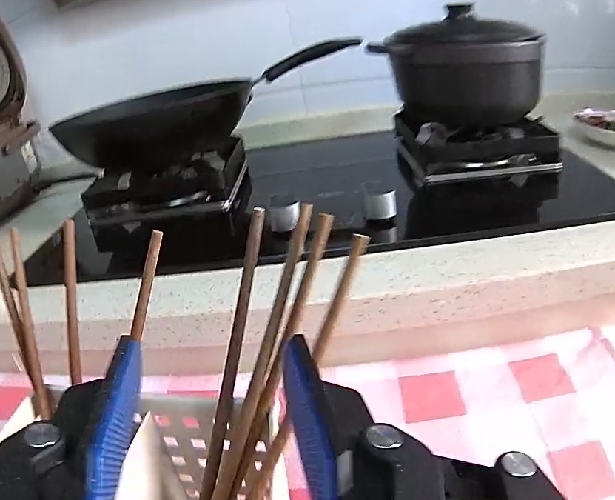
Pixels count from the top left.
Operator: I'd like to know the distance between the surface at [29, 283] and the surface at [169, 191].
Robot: 0.221 metres
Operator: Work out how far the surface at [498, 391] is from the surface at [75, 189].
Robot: 0.802 metres
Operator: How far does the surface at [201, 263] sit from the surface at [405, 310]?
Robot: 0.213 metres
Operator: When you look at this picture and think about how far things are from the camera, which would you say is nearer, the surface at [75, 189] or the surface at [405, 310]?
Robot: the surface at [405, 310]
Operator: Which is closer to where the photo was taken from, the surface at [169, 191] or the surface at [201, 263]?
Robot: the surface at [201, 263]
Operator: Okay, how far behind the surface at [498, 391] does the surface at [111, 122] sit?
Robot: 0.107 metres
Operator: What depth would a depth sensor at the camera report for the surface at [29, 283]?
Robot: 0.463 metres
